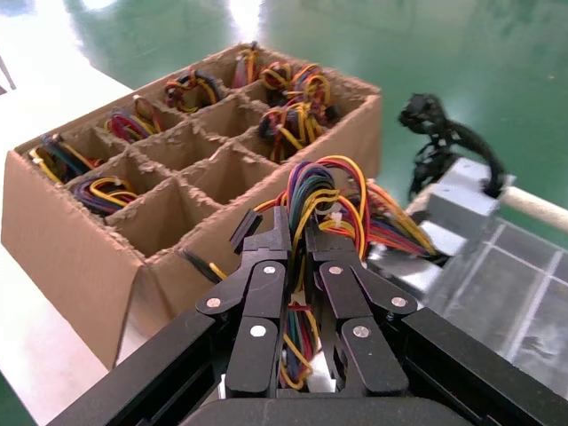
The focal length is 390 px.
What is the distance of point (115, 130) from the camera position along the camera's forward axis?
49.3 cm

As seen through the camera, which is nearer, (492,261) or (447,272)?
(447,272)

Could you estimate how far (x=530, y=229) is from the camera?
1.919ft

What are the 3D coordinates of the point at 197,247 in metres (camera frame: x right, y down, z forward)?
(-0.080, 0.032, 0.354)

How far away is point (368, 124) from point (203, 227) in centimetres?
29.2

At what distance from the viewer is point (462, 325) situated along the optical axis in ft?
1.652

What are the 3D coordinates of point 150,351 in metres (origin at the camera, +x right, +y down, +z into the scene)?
(-0.030, 0.031, 0.085)

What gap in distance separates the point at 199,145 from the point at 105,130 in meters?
0.124

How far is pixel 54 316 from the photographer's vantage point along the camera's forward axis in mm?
576

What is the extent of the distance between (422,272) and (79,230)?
33.0 centimetres

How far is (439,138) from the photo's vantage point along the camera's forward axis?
528 millimetres

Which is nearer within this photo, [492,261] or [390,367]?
[390,367]

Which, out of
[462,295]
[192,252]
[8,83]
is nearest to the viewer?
[192,252]

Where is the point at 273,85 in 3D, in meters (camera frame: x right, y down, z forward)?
(-0.016, -0.193, 0.590)

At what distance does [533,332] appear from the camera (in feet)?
1.640

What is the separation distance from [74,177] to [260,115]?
25.5cm

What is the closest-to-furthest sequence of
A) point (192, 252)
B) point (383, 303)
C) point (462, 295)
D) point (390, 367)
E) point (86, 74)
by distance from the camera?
point (390, 367)
point (383, 303)
point (192, 252)
point (462, 295)
point (86, 74)

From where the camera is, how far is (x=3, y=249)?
0.661 m

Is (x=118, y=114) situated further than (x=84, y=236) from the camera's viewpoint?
Yes

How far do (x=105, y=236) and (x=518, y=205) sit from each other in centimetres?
54.1

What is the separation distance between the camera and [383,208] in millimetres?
377

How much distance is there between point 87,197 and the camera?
0.390 metres

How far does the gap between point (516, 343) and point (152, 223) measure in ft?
1.515
